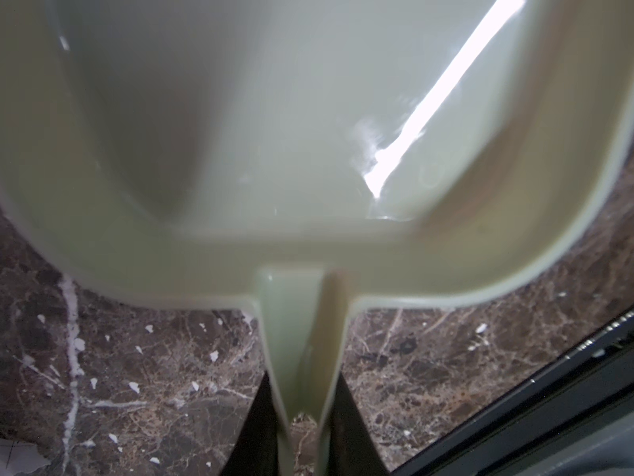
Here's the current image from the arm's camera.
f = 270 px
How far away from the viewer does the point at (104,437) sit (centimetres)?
Estimated at 16.8 cm.
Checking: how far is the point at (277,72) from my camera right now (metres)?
I'd say 0.064 m.
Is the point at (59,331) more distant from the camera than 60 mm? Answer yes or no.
Yes
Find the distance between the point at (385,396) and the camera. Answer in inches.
It's about 5.8 in away.
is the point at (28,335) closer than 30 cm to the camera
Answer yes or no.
Yes
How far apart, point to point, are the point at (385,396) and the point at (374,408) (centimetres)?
Just about 1.0 cm.
